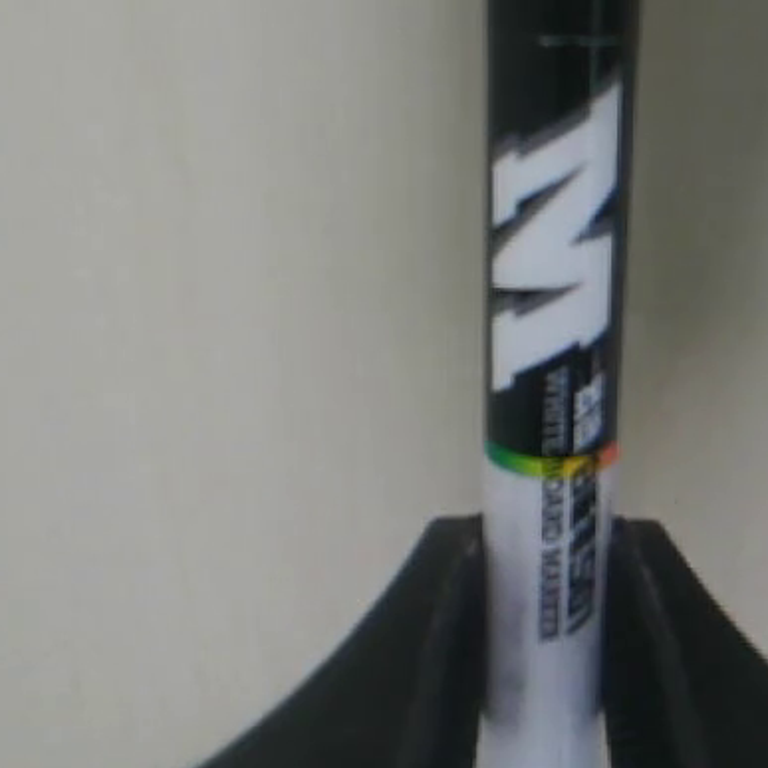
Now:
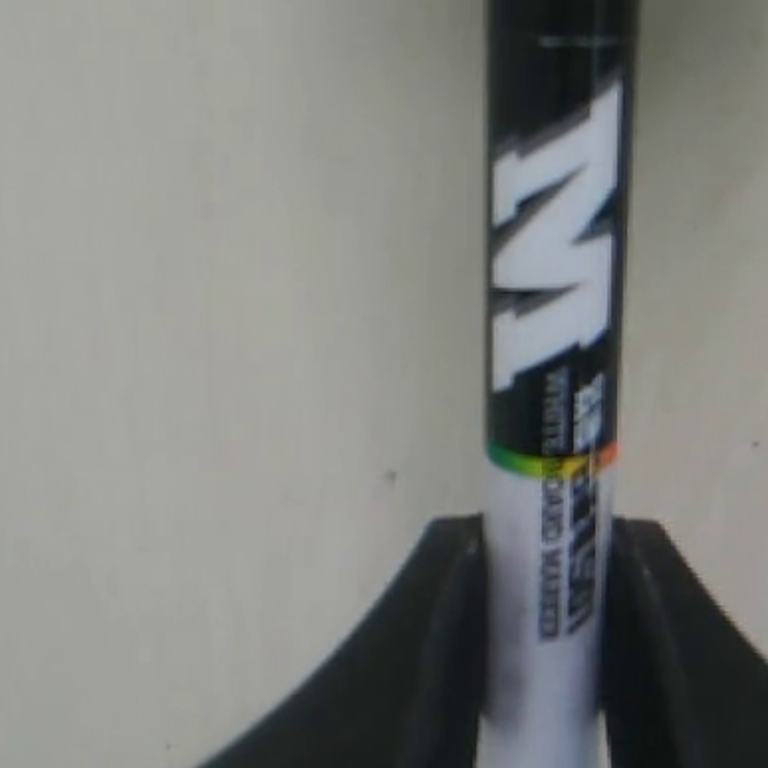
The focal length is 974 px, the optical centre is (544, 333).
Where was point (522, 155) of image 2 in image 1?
moved
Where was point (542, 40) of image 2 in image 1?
moved
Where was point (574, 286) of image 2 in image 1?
moved
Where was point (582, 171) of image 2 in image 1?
moved
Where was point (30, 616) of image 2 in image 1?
out of view
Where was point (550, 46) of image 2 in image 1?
moved
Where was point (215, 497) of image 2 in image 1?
out of view
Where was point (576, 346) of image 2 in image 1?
moved
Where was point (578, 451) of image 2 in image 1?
moved
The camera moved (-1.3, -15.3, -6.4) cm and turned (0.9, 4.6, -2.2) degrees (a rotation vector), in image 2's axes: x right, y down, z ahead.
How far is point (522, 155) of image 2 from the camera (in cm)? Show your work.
Match in image 1: it moved, so can't triangulate
Depth by eye ≈ 8.5 cm
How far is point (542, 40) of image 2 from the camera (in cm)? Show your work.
Match in image 1: it moved, so can't triangulate
Depth by eye ≈ 8.1 cm
